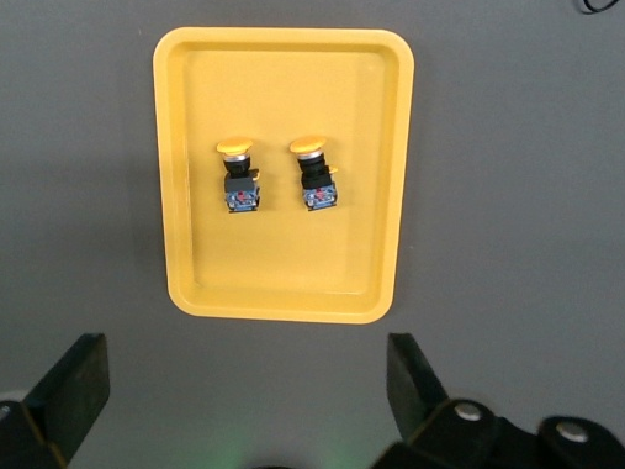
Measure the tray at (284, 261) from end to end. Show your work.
Physical span ≈ 33.3 cm
Edges: (278, 319), (284, 29)
Span in the image = √((284 - 278)² + (319 - 29)²) = 290 px
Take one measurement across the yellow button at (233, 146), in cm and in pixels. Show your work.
Physical span ≈ 3.7 cm
Edges: (217, 146), (250, 146)
Span in the image = 250 - 217 = 33 px
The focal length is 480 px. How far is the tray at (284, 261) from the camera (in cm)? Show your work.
Distance = focal length × physical span / span in the image = 480 × 33.3 / 290 = 55.1 cm
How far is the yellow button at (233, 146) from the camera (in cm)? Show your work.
Distance = focal length × physical span / span in the image = 480 × 3.7 / 33 = 53.8 cm
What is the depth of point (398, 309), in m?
0.59
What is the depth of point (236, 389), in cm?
64.5
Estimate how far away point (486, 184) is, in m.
0.53
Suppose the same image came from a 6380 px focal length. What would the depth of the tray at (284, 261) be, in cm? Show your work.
Distance = focal length × physical span / span in the image = 6380 × 33.3 / 290 = 732.6 cm
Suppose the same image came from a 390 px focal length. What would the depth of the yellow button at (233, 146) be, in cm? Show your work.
Distance = focal length × physical span / span in the image = 390 × 3.7 / 33 = 43.7 cm
